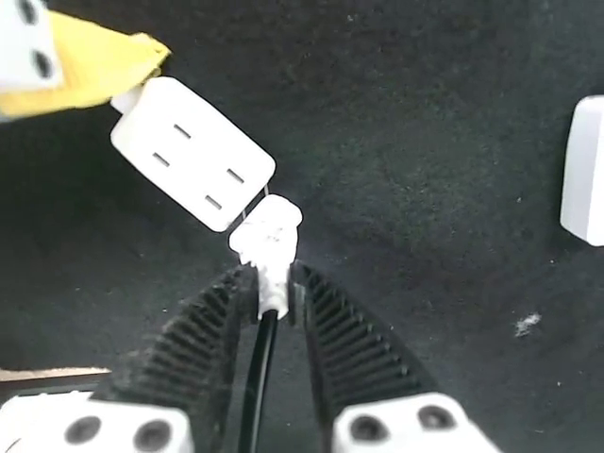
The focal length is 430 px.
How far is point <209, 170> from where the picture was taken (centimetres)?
14.7
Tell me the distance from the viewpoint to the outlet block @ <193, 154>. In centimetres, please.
14.6
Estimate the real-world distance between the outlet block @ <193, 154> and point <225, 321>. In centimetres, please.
6.5
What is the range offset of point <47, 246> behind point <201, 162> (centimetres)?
2.4
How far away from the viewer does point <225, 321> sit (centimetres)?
10.5
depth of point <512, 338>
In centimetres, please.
19.0
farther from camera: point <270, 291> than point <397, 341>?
Yes.
